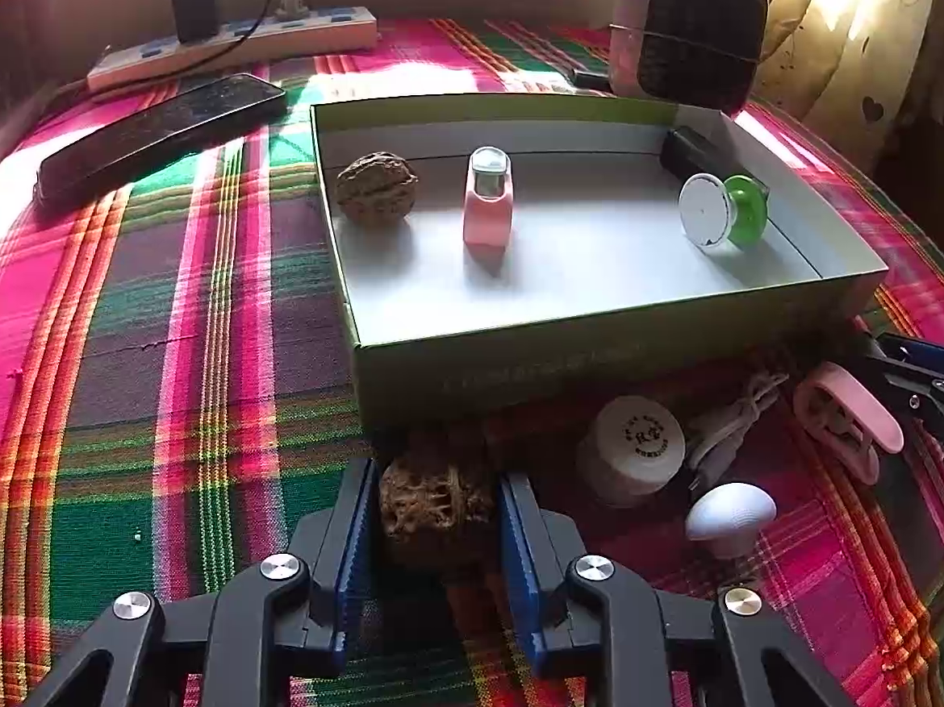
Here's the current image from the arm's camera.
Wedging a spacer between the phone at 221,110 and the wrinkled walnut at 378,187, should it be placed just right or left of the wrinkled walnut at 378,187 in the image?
left

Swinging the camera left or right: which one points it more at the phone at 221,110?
left

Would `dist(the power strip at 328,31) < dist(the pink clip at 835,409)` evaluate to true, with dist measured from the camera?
no

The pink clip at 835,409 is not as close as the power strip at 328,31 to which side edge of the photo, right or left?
left

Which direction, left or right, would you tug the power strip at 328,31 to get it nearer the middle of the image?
right

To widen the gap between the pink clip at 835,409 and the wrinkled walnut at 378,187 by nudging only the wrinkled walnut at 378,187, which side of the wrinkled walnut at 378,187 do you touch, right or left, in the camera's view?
right

